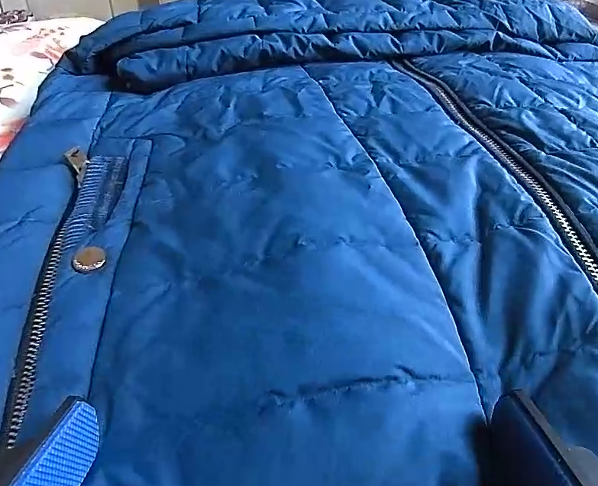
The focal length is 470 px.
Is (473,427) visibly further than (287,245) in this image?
No

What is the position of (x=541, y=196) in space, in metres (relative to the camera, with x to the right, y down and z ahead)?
(0.091, -0.018, 0.161)

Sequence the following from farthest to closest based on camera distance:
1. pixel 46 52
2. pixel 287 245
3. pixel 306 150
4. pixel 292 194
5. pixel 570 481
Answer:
pixel 46 52 → pixel 306 150 → pixel 292 194 → pixel 287 245 → pixel 570 481

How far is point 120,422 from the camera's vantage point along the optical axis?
104 mm

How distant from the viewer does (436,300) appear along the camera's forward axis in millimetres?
124

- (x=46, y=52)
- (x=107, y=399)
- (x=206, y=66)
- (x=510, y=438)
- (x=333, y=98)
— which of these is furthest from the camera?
(x=46, y=52)

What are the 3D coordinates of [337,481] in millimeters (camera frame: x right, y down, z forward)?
(8, 49, 88)

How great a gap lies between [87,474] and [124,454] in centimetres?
1.1

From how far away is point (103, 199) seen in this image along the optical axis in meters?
0.187

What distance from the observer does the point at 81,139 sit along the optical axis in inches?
9.36

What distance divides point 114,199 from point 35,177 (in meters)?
0.059

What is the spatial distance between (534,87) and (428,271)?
0.189 meters

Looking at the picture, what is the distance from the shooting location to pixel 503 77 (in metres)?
0.264

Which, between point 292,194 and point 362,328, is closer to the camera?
point 362,328

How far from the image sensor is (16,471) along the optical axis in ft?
0.230

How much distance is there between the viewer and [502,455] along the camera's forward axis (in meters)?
0.091

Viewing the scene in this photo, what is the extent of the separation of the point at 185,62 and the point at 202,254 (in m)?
0.199

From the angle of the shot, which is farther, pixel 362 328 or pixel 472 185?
pixel 472 185

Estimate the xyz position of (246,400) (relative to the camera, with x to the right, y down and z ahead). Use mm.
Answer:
(-12, 36, 104)

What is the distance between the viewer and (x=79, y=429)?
92 mm

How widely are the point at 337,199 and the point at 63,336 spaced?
3.95 inches

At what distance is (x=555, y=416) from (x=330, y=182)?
110mm

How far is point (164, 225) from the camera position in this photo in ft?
0.540
